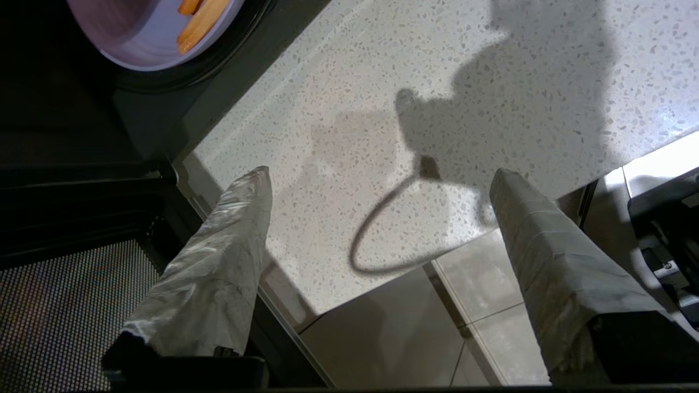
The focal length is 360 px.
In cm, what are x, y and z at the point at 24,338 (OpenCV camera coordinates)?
(-20.8, 8.9, 22.7)

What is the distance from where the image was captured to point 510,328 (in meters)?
1.03

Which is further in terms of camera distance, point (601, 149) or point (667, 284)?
point (667, 284)

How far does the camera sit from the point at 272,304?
335 millimetres

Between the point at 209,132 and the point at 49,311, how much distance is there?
0.19 meters

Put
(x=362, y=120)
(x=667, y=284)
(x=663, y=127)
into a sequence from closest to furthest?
(x=663, y=127), (x=362, y=120), (x=667, y=284)

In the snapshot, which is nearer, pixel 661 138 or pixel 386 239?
pixel 661 138

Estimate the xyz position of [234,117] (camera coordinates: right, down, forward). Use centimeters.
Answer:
(-10.8, -7.6, 32.9)

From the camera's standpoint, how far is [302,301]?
322 mm

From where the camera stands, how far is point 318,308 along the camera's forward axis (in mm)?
317

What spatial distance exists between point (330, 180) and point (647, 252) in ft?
2.45

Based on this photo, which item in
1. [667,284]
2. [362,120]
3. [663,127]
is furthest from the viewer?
[667,284]

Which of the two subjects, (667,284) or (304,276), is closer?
(304,276)

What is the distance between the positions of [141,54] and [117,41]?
23 mm

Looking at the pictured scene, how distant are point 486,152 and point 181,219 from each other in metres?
0.27

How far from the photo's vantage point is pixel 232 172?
13.31 inches

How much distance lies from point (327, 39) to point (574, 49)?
0.568 feet

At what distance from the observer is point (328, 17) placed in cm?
28.2

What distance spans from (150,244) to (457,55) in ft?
0.97

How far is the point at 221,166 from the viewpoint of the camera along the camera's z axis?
13.46 inches

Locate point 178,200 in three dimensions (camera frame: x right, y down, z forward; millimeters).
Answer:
(-161, 1, 332)

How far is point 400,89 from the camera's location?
26.7 cm

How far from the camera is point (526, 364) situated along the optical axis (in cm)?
103.2
